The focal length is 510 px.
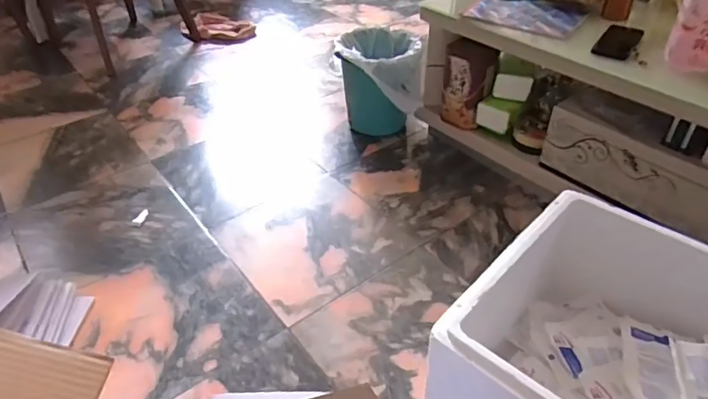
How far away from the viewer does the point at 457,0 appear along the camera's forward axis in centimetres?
142.6

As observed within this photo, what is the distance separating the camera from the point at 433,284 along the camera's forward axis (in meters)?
1.147

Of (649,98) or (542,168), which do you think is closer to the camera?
(649,98)

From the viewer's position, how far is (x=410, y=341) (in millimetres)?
1038

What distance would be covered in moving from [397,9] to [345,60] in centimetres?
100.1

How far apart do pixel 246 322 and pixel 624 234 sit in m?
0.753

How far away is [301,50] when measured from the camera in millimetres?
2147

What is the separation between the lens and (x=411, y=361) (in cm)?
99.9

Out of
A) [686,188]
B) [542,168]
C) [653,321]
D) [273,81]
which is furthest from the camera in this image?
[273,81]

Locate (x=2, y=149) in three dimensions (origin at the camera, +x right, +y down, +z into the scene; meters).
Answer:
(-1.081, -0.152, 1.557)

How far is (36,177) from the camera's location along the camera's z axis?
4.777ft

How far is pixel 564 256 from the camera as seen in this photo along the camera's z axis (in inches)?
37.43

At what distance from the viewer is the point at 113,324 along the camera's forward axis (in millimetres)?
1071

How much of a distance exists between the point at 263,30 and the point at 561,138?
1471 mm

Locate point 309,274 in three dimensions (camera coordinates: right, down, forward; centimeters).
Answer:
(-10.2, 17.4, 116.8)

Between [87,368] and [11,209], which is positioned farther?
[11,209]

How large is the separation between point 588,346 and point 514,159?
624 mm

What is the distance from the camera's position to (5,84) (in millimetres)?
1841

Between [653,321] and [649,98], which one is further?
[649,98]

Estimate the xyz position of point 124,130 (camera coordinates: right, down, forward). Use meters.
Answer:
(-0.744, -0.224, 1.643)

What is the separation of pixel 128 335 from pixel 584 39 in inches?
47.11

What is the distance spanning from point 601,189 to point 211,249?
939mm

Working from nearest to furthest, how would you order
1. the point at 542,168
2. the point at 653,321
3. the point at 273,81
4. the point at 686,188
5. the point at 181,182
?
the point at 653,321 < the point at 686,188 < the point at 542,168 < the point at 181,182 < the point at 273,81
